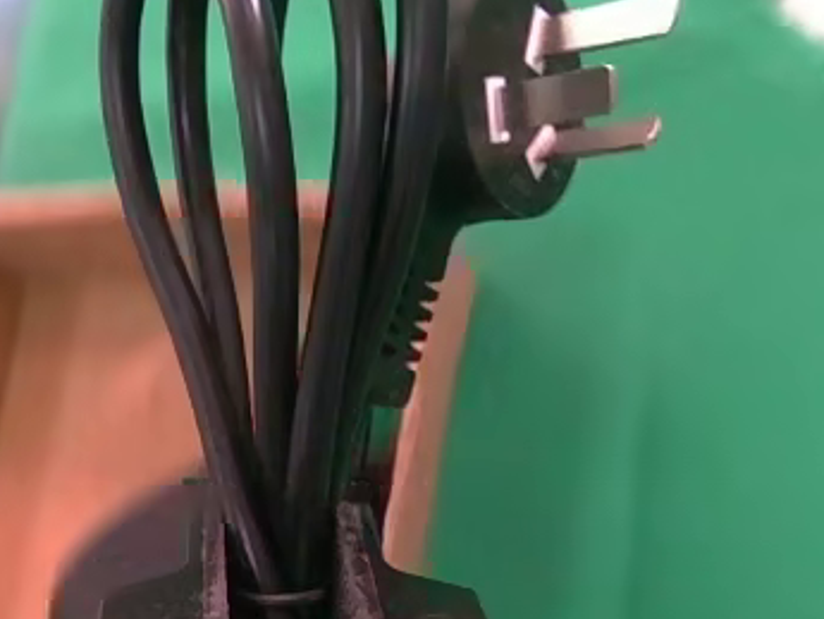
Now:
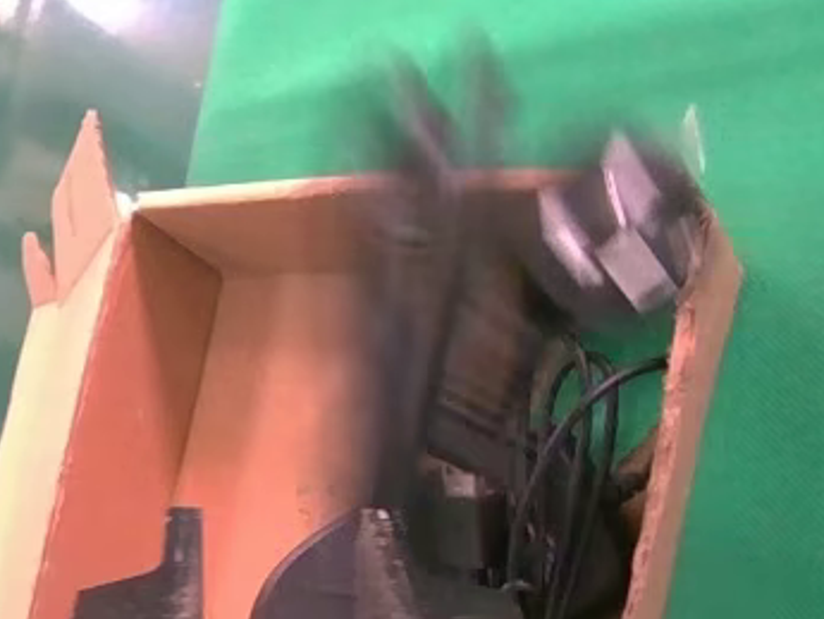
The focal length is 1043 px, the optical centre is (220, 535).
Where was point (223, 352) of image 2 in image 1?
[27, 357]
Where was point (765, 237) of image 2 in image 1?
[489, 250]
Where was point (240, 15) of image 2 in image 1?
[39, 46]
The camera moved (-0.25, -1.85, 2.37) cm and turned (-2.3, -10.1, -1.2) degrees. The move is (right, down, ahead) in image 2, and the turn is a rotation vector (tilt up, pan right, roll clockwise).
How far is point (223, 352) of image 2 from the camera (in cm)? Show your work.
Same point in image 1: (27, 357)
Lens distortion: small
Without the rotation = (27, 357) rotated by (2.3, 10.1, 1.2) degrees = (216, 315)
Parallax in y = 315 − 352 = -37 px
Pixels from centre = 315 − 535 = -220 px
Depth = (focal length × move down − pixels from centre × move ahead) ÷ parallax = (1043 × (-1.85) − (-220) × 2.37) ÷ (-37) = (-1929.55 − (-521.4)) ÷ (-37) = -1408.15 ÷ (-37) = 38.1 cm
